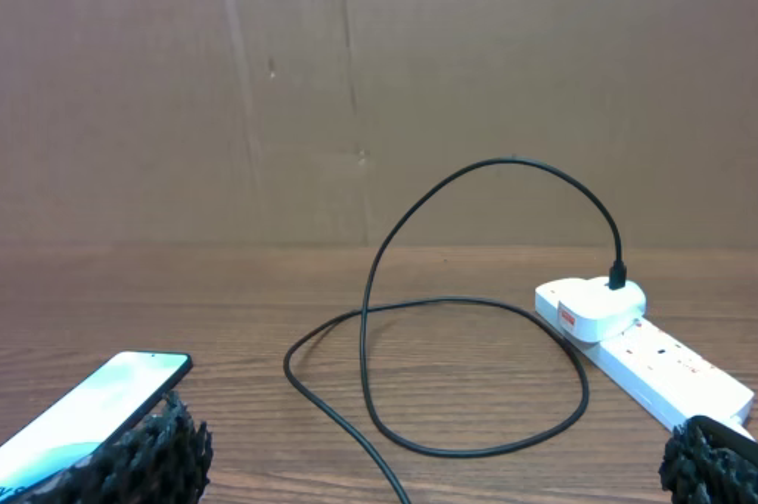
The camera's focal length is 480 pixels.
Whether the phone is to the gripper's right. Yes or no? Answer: no
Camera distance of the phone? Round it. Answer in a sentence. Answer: The z-distance from the camera to the phone is 0.36 m.
